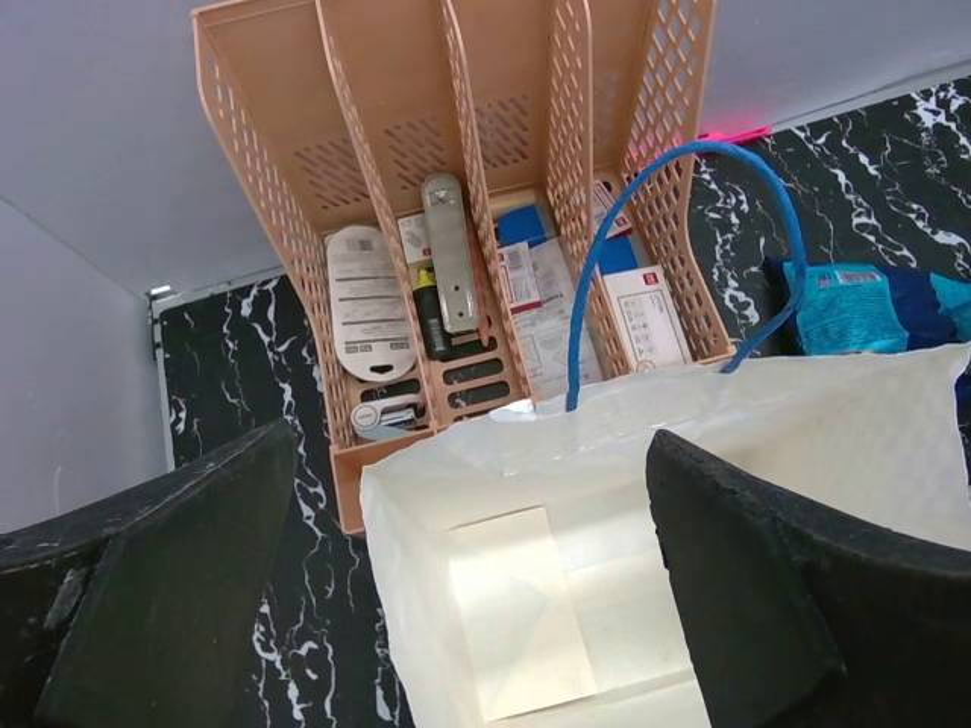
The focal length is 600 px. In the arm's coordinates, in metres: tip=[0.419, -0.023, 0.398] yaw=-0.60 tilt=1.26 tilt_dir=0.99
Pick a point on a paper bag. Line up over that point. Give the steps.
Paper bag: at (521, 575)
Going straight down, the gripper lands at: (498, 561)
Error right in the image ≈ 0.018 m
Error up in the image ≈ -0.011 m
Image right, in the arm's axes = (cos(yaw), sin(yaw)) = (cos(-0.60), sin(-0.60)) = (0.825, -0.565)
Image up, in the arm's axes = (-sin(yaw), cos(yaw)) = (0.565, 0.825)
Move = error right × image right + error up × image up = 0.018 × (0.825, -0.565) + (-0.011) × (0.565, 0.825) = (0.009, -0.019) m
Goal = tip + move = (0.419, -0.023) + (0.009, -0.019) = (0.428, -0.042) m
Length of the move = √(0.009² + (-0.019)²) = 0.021 m
Lined up before the move (within 0.02 m)? 0.021 ≥ 0.02, so no
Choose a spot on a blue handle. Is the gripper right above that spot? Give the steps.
Blue handle: at (695, 147)
Going straight down, the gripper lands at: (498, 561)
Error right in the image ≈ 0.077 m
Error up in the image ≈ 0.111 m
Image right, in the arm's axes = (cos(yaw), sin(yaw)) = (cos(-0.60), sin(-0.60)) = (0.825, -0.565)
Image up, in the arm's axes = (-sin(yaw), cos(yaw)) = (0.565, 0.825)
Move = error right × image right + error up × image up = 0.077 × (0.825, -0.565) + 0.111 × (0.565, 0.825) = (0.126, 0.048) m
Goal = tip + move = (0.419, -0.023) + (0.126, 0.048) = (0.545, 0.025) m
Length of the move = √(0.126² + 0.048²) = 0.135 m
Lined up (within 0.02 m)? 0.135 ≥ 0.02, so no
